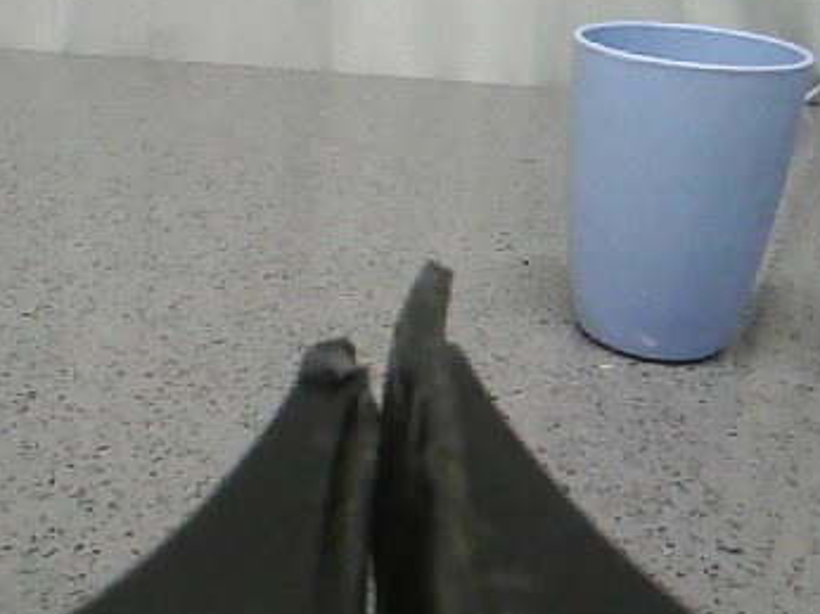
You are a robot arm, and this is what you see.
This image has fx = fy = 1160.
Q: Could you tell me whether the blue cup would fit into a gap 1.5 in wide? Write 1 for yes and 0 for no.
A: 0
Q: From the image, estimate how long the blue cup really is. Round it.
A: 5 in
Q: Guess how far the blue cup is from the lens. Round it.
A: 14 in
